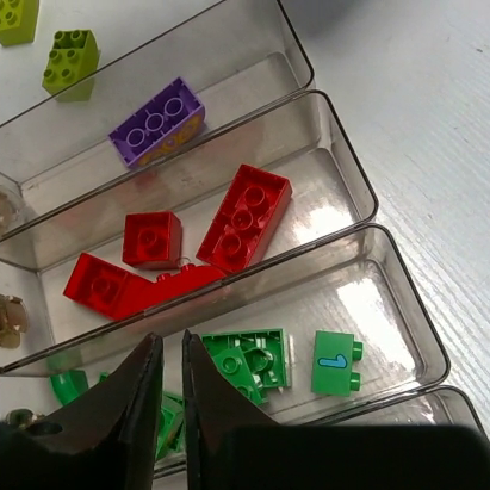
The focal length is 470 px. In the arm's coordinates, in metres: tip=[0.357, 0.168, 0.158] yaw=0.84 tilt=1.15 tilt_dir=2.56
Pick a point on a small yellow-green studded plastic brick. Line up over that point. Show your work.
Small yellow-green studded plastic brick: at (16, 17)
Going straight down, the gripper lands at: (172, 344)
Error right in the picture ≈ -0.186 m
Error up in the picture ≈ 0.288 m
Picture right, in the arm's axes = (cos(yaw), sin(yaw)) = (cos(0.84), sin(0.84)) = (0.667, 0.745)
Picture up, in the arm's axes = (-sin(yaw), cos(yaw)) = (-0.745, 0.667)
Move = error right · picture right + error up · picture up = -0.186 · (0.667, 0.745) + 0.288 · (-0.745, 0.667) = (-0.339, 0.054) m
Goal = tip + move = (0.357, 0.168) + (-0.339, 0.054) = (0.018, 0.222) m
Distance to move = √((-0.339)² + 0.054²) = 0.343 m
Lined up before moving (within 0.02 m)? 0.343 ≥ 0.02, so no
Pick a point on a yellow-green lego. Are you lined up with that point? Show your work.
Yellow-green lego: at (74, 56)
Going straight down, the gripper lands at: (172, 344)
Error right in the picture ≈ -0.125 m
Error up in the picture ≈ 0.233 m
Picture right, in the arm's axes = (cos(yaw), sin(yaw)) = (cos(0.84), sin(0.84)) = (0.667, 0.745)
Picture up, in the arm's axes = (-sin(yaw), cos(yaw)) = (-0.745, 0.667)
Move = error right · picture right + error up · picture up = -0.125 · (0.667, 0.745) + 0.233 · (-0.745, 0.667) = (-0.257, 0.062) m
Goal = tip + move = (0.357, 0.168) + (-0.257, 0.062) = (0.100, 0.230) m
Distance to move = √((-0.257)² + 0.062²) = 0.264 m
Lined up (within 0.02 m)? 0.264 ≥ 0.02, so no
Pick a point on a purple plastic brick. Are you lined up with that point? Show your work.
Purple plastic brick: at (169, 119)
Going straight down, the gripper lands at: (172, 344)
Error right in the picture ≈ -0.049 m
Error up in the picture ≈ 0.167 m
Picture right, in the arm's axes = (cos(yaw), sin(yaw)) = (cos(0.84), sin(0.84)) = (0.667, 0.745)
Picture up, in the arm's axes = (-sin(yaw), cos(yaw)) = (-0.745, 0.667)
Move = error right · picture right + error up · picture up = -0.049 · (0.667, 0.745) + 0.167 · (-0.745, 0.667) = (-0.157, 0.075) m
Goal = tip + move = (0.357, 0.168) + (-0.157, 0.075) = (0.200, 0.243) m
Distance to move = √((-0.157)² + 0.075²) = 0.174 m
Lined up (within 0.02 m)? 0.174 ≥ 0.02, so no
